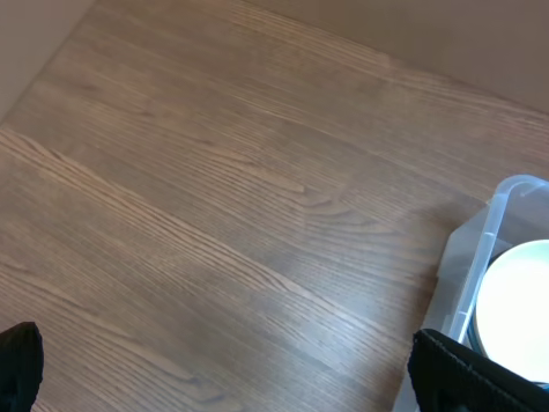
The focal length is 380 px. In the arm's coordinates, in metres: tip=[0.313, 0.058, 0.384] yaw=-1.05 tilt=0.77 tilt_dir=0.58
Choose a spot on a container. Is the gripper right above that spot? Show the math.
Container: at (535, 210)
Where the gripper would land: (245, 332)
Error right in the image ≈ 0.295 m
Error up in the image ≈ 0.120 m
Image right, in the arm's axes = (cos(yaw), sin(yaw)) = (cos(-1.05), sin(-1.05)) = (0.498, -0.867)
Image up, in the arm's axes = (-sin(yaw), cos(yaw)) = (0.867, 0.498)
Move = error right × image right + error up × image up = 0.295 × (0.498, -0.867) + 0.120 × (0.867, 0.498) = (0.251, -0.196) m
New position = tip + move = (0.313, 0.058) + (0.251, -0.196) = (0.564, -0.138) m
Distance to move = √(0.251² + (-0.196)²) = 0.318 m
Lined up (within 0.02 m)? 0.318 ≥ 0.02, so no
